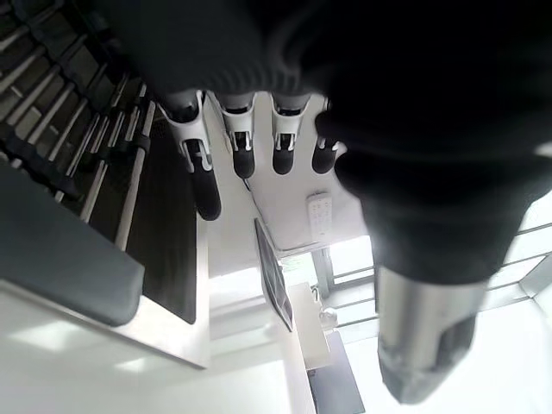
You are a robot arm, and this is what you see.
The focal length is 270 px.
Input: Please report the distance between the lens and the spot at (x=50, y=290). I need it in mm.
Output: Around 85 mm.
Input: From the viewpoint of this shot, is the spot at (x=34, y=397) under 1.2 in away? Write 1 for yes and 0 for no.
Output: 0
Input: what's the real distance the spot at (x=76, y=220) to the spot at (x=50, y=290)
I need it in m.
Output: Just about 0.031 m.
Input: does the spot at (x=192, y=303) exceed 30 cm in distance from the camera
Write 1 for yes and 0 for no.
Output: 0
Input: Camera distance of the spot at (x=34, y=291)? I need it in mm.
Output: 80 mm, roughly.
